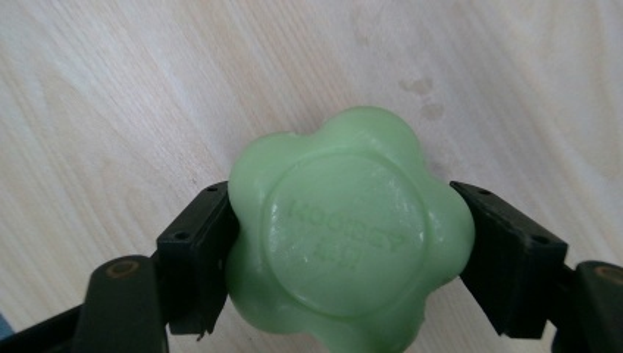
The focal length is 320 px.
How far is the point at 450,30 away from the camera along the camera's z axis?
4.58 inches

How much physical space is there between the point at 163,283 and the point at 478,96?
12.0 centimetres

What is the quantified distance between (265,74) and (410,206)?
75 mm

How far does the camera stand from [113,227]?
0.403 feet

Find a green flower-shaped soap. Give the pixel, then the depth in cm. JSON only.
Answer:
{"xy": [346, 237], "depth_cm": 7.0}

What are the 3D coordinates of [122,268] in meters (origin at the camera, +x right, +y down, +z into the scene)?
(-0.038, 0.018, 0.063)

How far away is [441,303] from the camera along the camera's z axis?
0.129m

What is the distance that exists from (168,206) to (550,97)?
15.1 centimetres

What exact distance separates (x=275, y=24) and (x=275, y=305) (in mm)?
95

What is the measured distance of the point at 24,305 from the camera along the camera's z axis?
126mm

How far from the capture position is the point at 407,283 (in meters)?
0.070

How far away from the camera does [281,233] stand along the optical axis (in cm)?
7.2

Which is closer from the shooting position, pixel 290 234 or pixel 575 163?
pixel 290 234

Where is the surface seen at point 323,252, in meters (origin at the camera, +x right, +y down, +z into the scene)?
(0.003, 0.017, 0.071)

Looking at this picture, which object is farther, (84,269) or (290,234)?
(84,269)

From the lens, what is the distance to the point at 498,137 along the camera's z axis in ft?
0.398

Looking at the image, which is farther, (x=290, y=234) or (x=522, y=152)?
(x=522, y=152)

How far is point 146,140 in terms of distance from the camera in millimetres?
119
